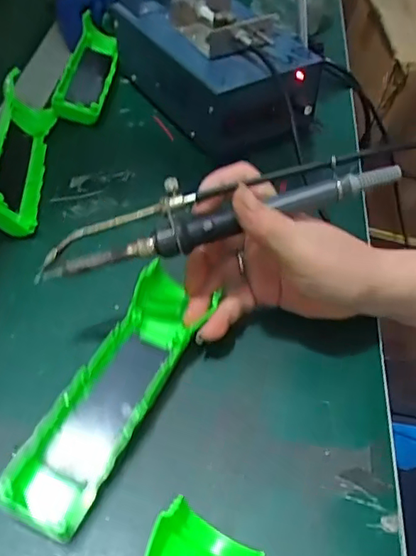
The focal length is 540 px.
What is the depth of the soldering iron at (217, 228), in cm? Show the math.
Edge pixels: (71, 274), (387, 166)
True span parallel to the image plane ≈ 19.1 cm
Span in the image = sqrt((387 - 71)^2 + (274 - 166)^2) = 334 px
Depth = focal length * true span / span in the image = 540 * 19.1 / 334 = 30.9 cm
